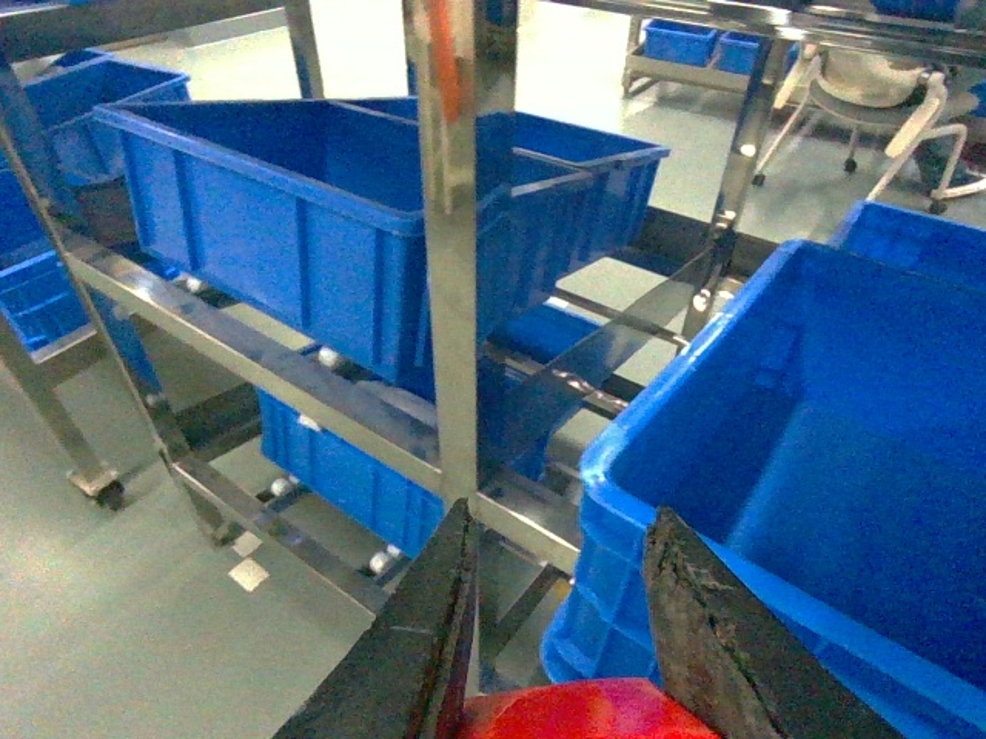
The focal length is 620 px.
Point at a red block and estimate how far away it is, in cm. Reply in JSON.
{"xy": [593, 712], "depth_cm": 7.7}
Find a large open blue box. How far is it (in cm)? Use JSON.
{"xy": [801, 448], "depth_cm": 58.4}
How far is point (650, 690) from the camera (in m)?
0.09
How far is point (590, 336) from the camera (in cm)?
67.0
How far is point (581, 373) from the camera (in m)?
0.68
